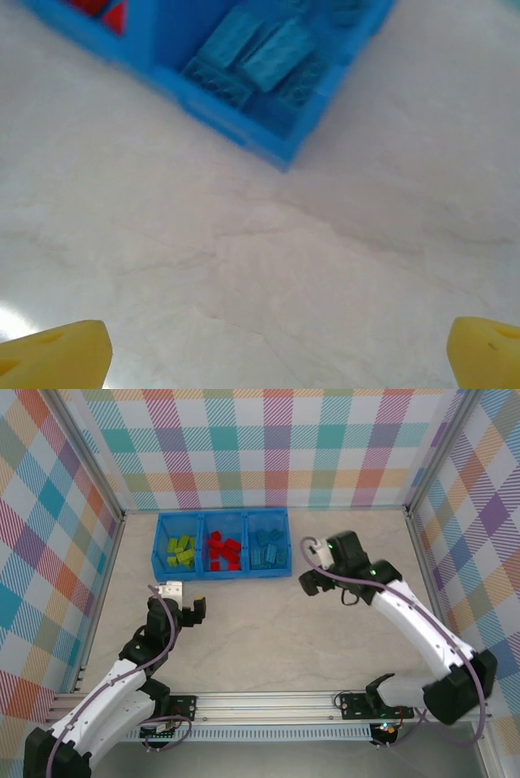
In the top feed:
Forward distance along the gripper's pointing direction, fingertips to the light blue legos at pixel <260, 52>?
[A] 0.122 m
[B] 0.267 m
B
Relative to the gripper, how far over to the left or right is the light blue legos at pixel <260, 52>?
Left 0.014 m
